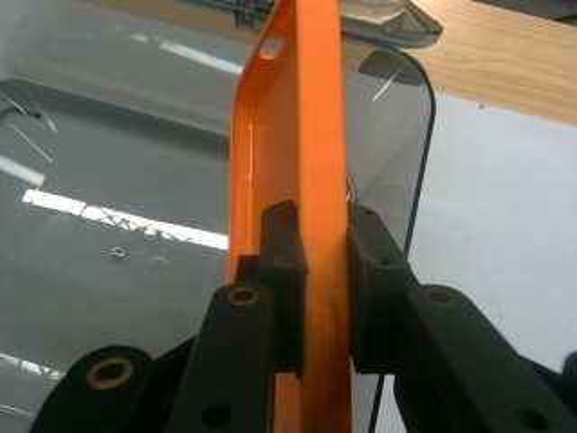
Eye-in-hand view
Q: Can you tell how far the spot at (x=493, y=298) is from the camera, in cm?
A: around 21.1 centimetres
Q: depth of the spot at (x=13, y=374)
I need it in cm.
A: around 18.0 centimetres
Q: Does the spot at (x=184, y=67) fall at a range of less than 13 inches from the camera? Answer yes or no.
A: yes
